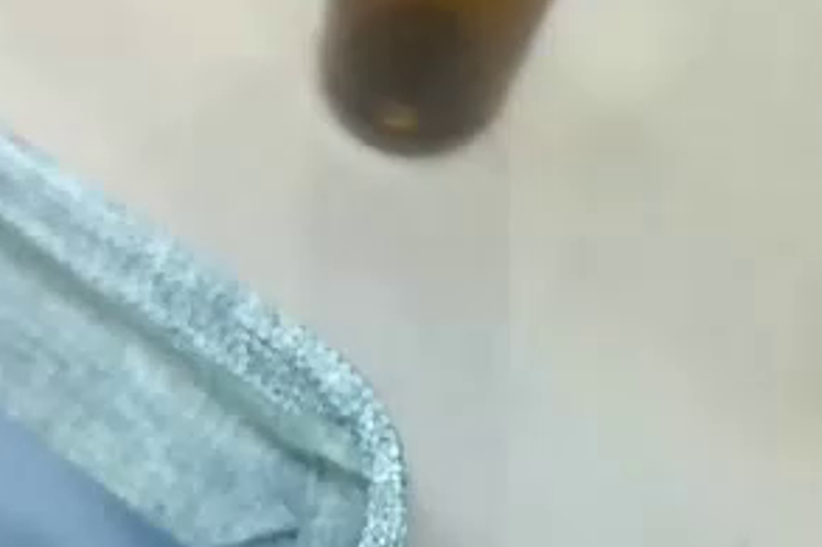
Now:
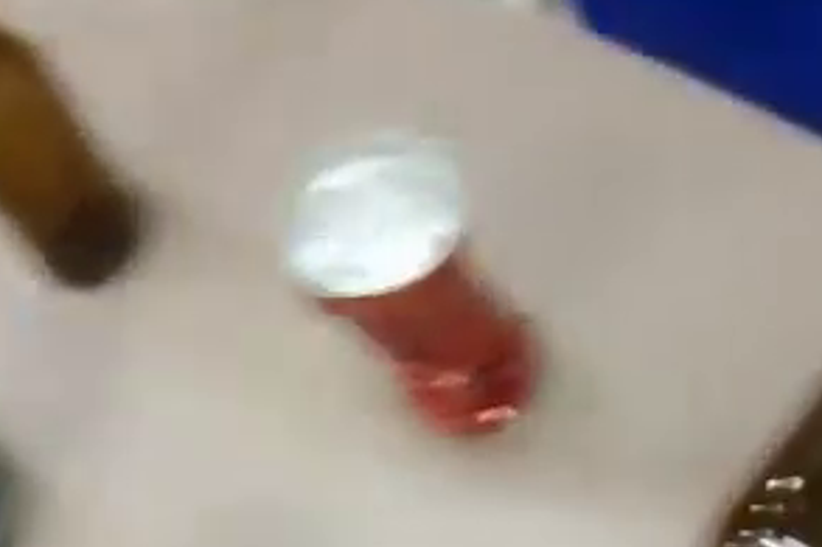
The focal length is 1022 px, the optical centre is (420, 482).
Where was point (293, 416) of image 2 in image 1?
[767, 431]
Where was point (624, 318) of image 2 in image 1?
out of view
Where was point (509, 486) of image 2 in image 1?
out of view
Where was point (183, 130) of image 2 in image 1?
out of view
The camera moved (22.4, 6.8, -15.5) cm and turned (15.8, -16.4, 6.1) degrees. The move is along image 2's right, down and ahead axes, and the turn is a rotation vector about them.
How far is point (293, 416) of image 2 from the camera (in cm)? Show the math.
Match in image 1: (767, 431)
Lens distortion: too large to triangulate
Depth ≈ 39.1 cm
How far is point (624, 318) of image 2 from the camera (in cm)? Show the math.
Match in image 1: out of view, so can't triangulate
Depth ≈ 38.4 cm
